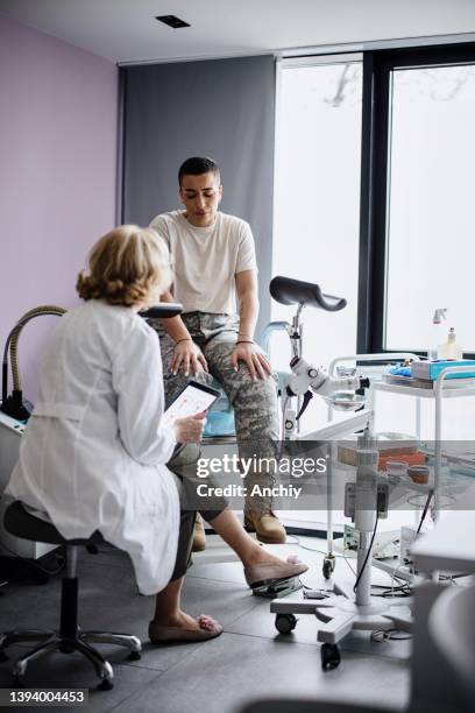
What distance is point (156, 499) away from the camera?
80.4 inches

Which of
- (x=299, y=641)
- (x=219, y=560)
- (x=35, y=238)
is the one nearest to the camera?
(x=299, y=641)

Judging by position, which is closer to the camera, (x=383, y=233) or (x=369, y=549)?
(x=369, y=549)

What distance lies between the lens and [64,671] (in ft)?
7.52

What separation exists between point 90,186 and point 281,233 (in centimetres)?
94

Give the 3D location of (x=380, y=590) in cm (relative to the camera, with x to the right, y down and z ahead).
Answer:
(51, 83, 297)

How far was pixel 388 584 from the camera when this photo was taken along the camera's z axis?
2.99 meters

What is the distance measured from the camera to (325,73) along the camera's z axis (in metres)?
3.94

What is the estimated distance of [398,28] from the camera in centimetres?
346

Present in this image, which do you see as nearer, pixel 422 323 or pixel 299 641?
pixel 299 641

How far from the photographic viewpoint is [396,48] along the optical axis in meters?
3.73

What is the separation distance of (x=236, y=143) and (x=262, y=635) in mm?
2304

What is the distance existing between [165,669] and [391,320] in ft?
6.86

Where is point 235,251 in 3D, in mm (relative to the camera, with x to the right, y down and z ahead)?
(-7, -412, 3279)

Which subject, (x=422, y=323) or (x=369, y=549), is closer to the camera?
(x=369, y=549)

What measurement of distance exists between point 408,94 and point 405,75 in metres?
0.09

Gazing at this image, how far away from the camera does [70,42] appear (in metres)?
3.82

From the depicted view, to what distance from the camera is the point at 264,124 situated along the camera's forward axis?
3.89 meters

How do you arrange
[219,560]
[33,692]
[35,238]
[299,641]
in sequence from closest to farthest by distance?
[33,692]
[299,641]
[219,560]
[35,238]

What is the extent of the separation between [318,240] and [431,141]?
0.67 metres

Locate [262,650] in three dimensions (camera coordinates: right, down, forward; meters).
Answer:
(0.07, 0.87, 2.49)

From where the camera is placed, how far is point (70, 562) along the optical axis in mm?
2236

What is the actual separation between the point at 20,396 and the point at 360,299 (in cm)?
160
